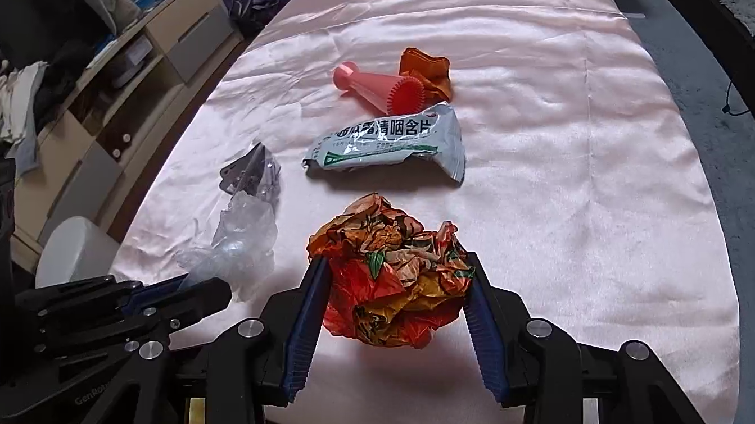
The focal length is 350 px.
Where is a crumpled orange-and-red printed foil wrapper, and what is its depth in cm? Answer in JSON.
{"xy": [392, 275], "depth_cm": 9.9}
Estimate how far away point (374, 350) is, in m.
0.17
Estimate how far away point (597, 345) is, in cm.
13.3
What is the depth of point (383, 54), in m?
0.35
